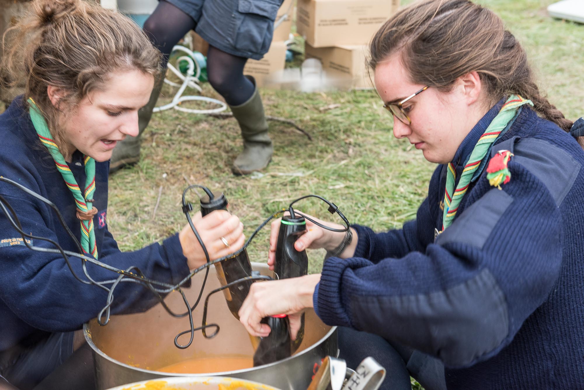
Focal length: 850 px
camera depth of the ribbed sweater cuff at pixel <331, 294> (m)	1.5
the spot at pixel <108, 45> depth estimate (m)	1.6
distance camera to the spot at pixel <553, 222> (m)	1.4
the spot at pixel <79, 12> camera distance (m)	1.6
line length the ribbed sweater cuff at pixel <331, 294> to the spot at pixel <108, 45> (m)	0.6
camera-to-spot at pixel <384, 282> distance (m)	1.4
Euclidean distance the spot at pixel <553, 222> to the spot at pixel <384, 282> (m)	0.3
